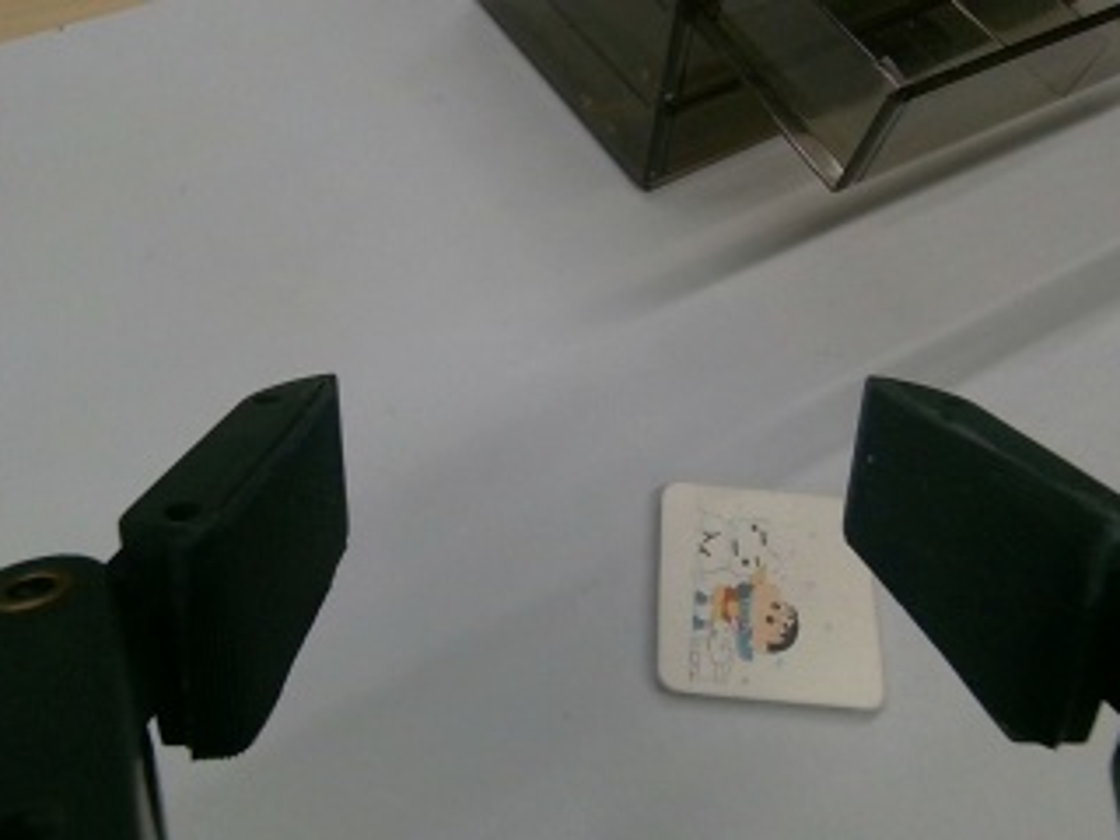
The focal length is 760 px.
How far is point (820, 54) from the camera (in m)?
0.179
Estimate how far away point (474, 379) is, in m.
0.235
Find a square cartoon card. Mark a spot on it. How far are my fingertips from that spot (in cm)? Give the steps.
Where the fingertips would meet: at (618, 463), depth ≈ 11.2 cm
Square cartoon card: at (768, 628), depth ≈ 19.7 cm
Forward = object depth - fingertip depth = 19.7 - 11.2 = 8.5 cm
Right of the fingertips ≈ 4.7 cm
Down from the fingertips ≈ 4.8 cm
Total distance = sqrt(forward^2 + right^2 + down^2) = sqrt(8.5^2 + 4.7^2 + 4.8^2) = 10.8 cm
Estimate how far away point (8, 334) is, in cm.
23.9
